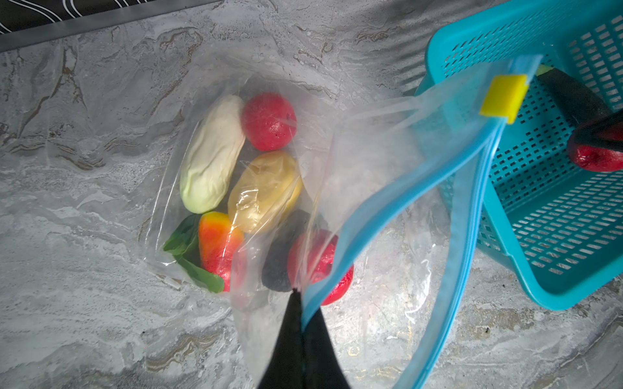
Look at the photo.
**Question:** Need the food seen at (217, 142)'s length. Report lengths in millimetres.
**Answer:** Around 124 mm.

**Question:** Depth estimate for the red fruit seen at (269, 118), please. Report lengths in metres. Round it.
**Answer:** Around 0.23 m.

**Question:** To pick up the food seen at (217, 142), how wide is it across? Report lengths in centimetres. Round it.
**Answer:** Around 5 cm.

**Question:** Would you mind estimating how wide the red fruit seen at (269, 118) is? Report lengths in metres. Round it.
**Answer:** Around 0.06 m.

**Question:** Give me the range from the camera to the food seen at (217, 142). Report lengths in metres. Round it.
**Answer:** Around 0.22 m.

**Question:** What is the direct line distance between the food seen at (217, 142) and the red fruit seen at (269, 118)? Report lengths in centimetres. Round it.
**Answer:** Around 6 cm.

